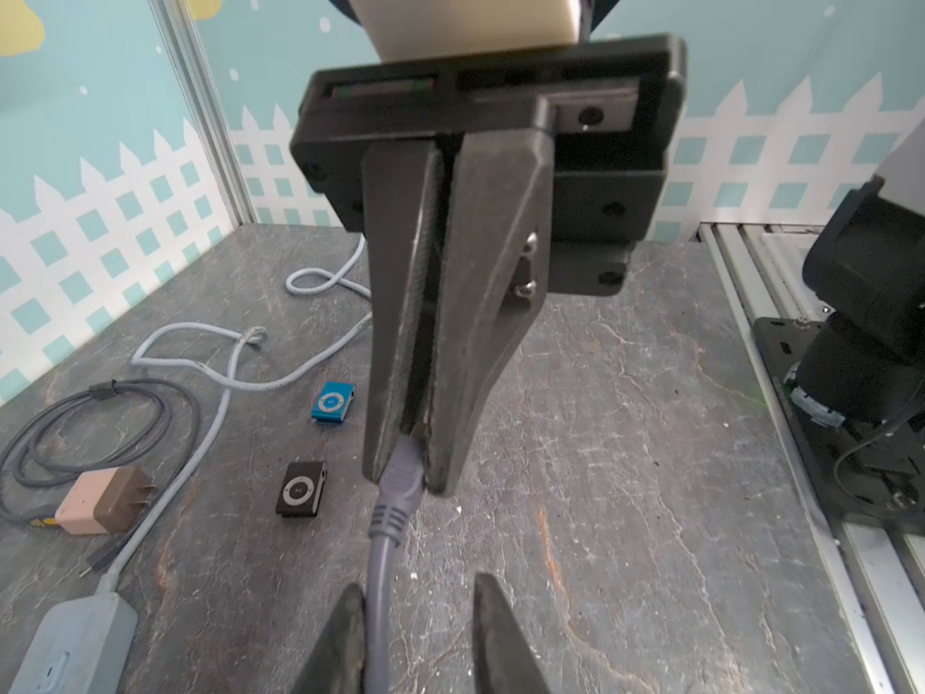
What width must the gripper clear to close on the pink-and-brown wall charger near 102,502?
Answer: I'd estimate 5.4 cm.
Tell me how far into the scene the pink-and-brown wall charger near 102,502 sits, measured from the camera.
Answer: Approximately 30.6 cm.
